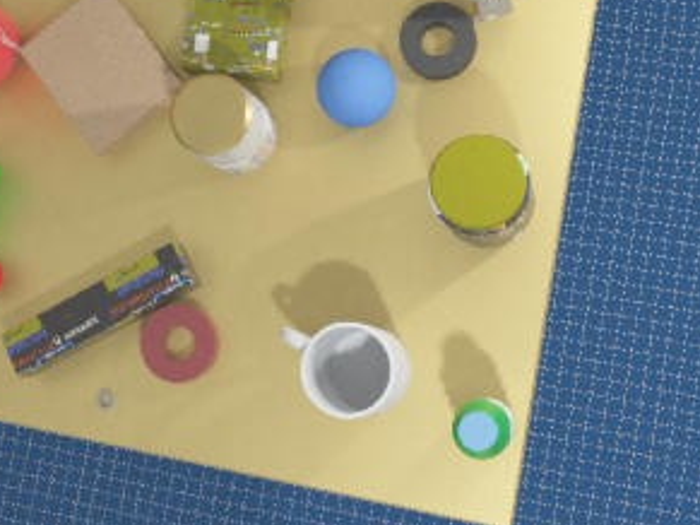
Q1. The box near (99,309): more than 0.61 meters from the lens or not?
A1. yep

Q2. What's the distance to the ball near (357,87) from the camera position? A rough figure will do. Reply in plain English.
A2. In this image, the depth of the ball near (357,87) is roughly 1.2 meters.

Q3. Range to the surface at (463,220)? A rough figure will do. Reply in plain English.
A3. The surface at (463,220) has a depth from the camera of 1.1 meters.

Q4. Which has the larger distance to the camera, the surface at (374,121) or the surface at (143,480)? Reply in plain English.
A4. Comparing the surface at (143,480) and the surface at (374,121), the more distant object is the surface at (143,480).

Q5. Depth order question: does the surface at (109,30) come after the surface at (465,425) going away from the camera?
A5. yep

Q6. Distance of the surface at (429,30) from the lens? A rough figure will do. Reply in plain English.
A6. The distance between the camera and the surface at (429,30) comes out to 1.3 meters.

